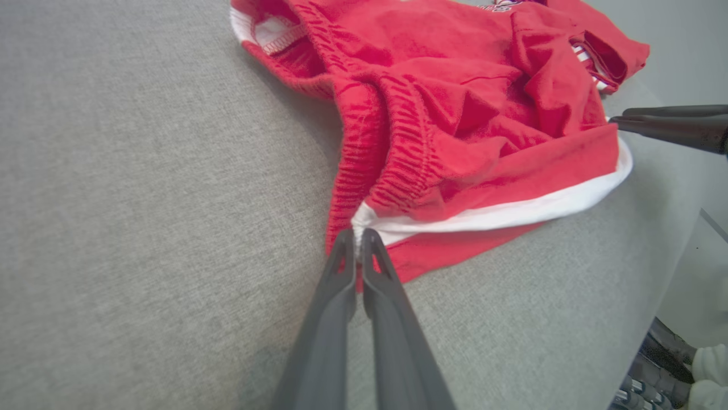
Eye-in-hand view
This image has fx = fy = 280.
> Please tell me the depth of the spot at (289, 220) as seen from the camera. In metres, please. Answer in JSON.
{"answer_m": 0.120}
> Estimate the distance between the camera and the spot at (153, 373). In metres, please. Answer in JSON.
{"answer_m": 0.085}
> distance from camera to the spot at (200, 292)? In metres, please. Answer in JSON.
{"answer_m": 0.099}
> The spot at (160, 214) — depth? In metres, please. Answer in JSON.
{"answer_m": 0.106}
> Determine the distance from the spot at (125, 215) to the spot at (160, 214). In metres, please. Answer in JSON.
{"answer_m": 0.012}
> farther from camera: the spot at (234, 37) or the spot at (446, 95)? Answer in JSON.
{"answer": "spot at (234, 37)"}
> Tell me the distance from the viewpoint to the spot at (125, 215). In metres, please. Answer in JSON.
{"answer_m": 0.102}
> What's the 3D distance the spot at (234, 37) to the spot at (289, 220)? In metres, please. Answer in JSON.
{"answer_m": 0.123}
